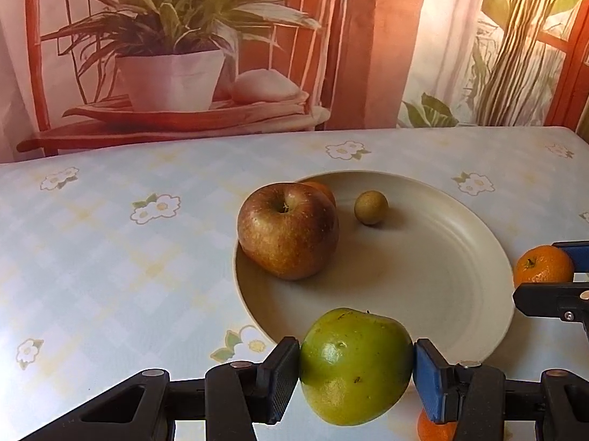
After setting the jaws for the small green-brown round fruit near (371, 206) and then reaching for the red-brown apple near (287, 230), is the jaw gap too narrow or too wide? Too narrow.
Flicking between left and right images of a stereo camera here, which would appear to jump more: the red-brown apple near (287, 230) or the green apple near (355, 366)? The green apple.
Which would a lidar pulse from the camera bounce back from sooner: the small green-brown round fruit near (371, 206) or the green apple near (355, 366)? The green apple.
